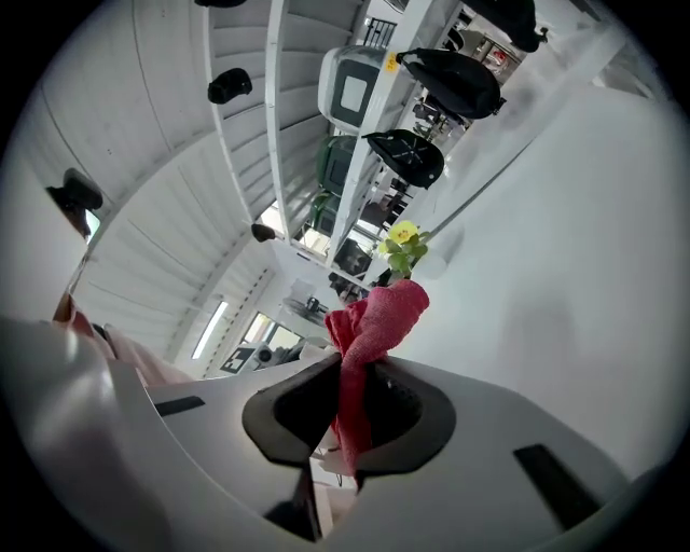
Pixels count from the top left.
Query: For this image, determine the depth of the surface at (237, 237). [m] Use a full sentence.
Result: The scene depth at the surface at (237, 237) is 2.62 metres.
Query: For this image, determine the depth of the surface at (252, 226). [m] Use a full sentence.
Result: The scene depth at the surface at (252, 226) is 1.33 metres.
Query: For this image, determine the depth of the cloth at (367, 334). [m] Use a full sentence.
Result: The scene depth at the cloth at (367, 334) is 0.09 metres.
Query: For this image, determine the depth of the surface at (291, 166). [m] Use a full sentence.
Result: The scene depth at the surface at (291, 166) is 0.84 metres.
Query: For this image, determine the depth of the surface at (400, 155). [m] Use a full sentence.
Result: The scene depth at the surface at (400, 155) is 0.42 metres.
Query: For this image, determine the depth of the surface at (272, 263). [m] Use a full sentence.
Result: The scene depth at the surface at (272, 263) is 4.25 metres.
